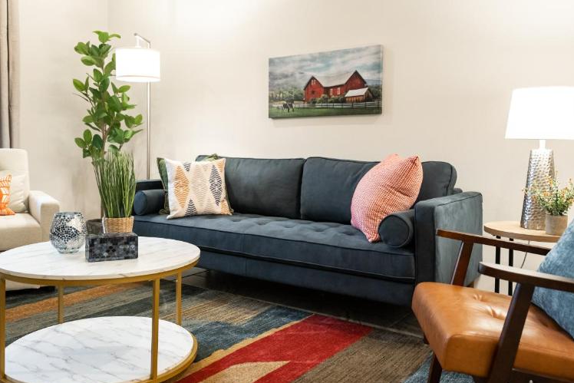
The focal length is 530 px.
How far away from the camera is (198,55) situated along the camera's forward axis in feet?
14.5

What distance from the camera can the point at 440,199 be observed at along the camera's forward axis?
258 centimetres

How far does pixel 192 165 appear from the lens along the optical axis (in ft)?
11.6

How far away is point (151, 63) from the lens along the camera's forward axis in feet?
12.8

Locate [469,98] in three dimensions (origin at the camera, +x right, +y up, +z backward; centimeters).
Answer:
(112, 57, -328)

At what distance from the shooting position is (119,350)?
80.7 inches

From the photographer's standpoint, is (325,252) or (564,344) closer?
(564,344)

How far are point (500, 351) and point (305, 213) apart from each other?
7.03 feet

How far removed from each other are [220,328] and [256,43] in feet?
7.88

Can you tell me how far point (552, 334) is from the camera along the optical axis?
1485mm

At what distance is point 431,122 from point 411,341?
1524 millimetres

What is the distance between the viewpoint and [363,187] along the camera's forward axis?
2976 mm

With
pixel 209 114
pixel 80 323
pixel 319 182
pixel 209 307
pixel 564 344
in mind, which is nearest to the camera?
pixel 564 344

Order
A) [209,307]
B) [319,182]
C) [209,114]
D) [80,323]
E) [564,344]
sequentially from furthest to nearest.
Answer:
[209,114] → [319,182] → [209,307] → [80,323] → [564,344]

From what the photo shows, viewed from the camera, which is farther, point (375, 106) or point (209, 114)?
point (209, 114)

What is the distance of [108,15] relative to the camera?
504 cm

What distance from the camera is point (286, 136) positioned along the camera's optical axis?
401cm

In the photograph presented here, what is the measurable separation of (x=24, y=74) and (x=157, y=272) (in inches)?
133

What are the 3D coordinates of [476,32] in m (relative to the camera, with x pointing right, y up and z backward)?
(1.15, 0.97, -3.24)

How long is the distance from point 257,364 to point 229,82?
2.69 metres

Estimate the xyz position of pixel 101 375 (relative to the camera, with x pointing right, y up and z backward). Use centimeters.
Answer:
(-65, -65, -183)

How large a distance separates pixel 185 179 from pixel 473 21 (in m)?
2.06

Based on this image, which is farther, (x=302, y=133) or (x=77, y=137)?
(x=77, y=137)
